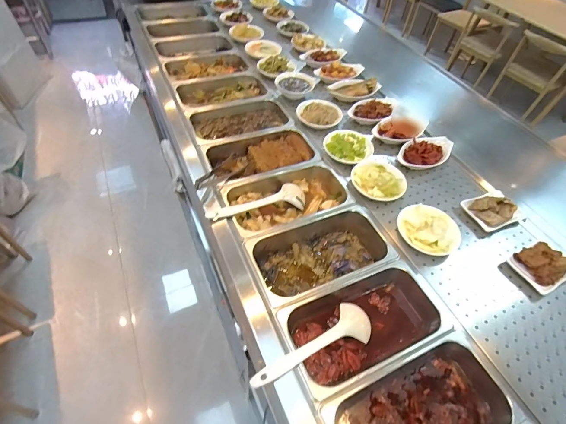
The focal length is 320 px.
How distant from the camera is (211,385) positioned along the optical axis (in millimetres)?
1358

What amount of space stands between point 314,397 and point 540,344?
0.463 m

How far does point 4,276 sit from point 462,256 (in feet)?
6.363

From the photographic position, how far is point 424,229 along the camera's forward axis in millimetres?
745

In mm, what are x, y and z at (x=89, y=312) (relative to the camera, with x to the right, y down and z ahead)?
(-941, 491, 1555)

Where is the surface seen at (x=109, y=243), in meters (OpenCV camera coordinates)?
(-0.939, 0.172, 1.725)

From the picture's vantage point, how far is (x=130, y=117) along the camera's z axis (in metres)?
2.191

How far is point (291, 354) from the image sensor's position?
567 mm

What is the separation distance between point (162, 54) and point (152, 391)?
1.394m

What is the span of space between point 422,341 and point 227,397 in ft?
3.269

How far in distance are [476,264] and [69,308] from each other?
173.8 centimetres

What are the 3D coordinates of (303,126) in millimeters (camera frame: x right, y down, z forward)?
(66, -269, 1005)

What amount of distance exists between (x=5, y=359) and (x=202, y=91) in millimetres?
1446

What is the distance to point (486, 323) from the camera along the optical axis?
2.131 ft

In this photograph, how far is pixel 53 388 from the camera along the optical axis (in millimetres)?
1361

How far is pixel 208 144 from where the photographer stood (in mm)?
911

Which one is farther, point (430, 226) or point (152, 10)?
point (152, 10)

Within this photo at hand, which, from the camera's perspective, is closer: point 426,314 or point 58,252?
point 426,314

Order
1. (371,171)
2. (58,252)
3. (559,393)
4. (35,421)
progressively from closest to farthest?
(559,393) → (371,171) → (35,421) → (58,252)

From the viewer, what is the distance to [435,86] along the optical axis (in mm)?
2505

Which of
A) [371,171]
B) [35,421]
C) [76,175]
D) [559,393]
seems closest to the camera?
[559,393]

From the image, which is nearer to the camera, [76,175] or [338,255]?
[338,255]

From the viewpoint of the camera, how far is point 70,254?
1.684m
